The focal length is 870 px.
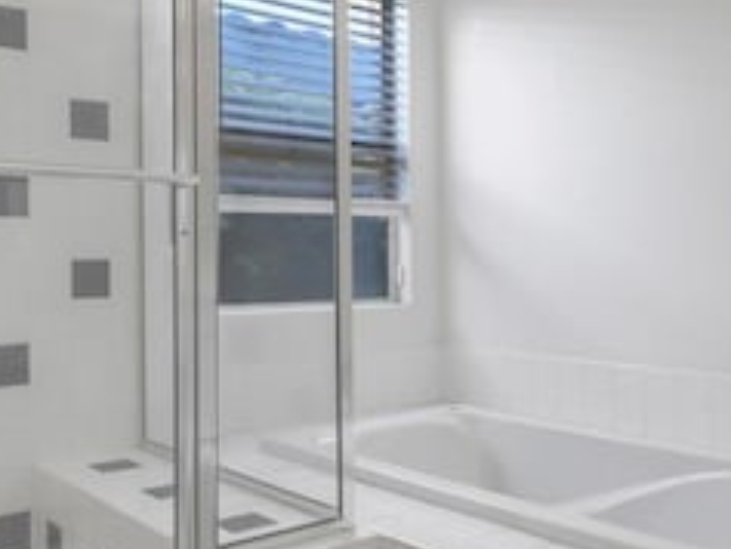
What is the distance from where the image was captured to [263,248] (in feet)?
5.88

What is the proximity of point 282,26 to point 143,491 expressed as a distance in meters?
1.00

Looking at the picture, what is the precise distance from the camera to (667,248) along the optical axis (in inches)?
92.2

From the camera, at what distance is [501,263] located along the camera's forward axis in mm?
2791

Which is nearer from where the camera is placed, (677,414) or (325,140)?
(325,140)

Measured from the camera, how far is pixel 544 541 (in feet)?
5.27

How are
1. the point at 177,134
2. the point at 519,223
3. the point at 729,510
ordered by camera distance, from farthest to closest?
the point at 519,223 > the point at 729,510 > the point at 177,134

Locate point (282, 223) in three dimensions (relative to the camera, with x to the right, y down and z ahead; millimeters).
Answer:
(-173, -108, 1824)

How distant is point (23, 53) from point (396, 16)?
4.68ft

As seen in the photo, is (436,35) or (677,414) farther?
(436,35)

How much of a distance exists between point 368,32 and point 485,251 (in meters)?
0.84

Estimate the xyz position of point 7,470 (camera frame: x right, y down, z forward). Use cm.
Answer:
(-76, 41, 187)

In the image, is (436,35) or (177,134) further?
(436,35)

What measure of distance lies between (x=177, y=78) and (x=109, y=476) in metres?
0.83

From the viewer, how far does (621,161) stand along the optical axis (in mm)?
2448

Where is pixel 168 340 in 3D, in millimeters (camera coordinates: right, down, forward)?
(-381, 127, 1697)

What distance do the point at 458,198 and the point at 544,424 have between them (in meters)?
0.82

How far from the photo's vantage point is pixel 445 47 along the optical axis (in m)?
2.98

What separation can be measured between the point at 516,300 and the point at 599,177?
1.59 ft

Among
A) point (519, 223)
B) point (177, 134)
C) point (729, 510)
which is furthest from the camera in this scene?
point (519, 223)

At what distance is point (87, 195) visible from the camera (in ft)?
6.00

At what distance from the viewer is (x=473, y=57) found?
2.87 metres

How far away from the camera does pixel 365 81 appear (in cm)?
289
